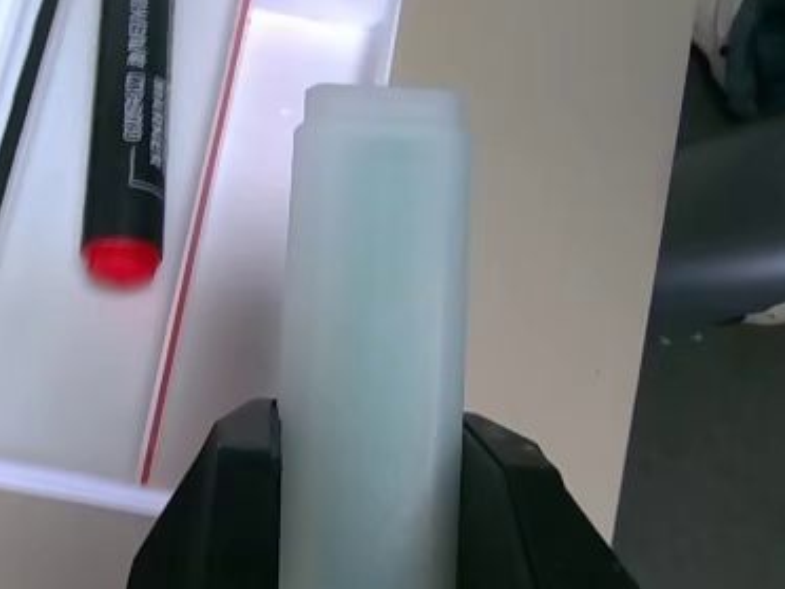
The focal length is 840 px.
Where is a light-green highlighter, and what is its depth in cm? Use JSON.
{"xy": [372, 362], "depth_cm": 10.4}
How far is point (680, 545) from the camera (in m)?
0.91
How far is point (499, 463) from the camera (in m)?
0.10
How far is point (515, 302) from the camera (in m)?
0.20
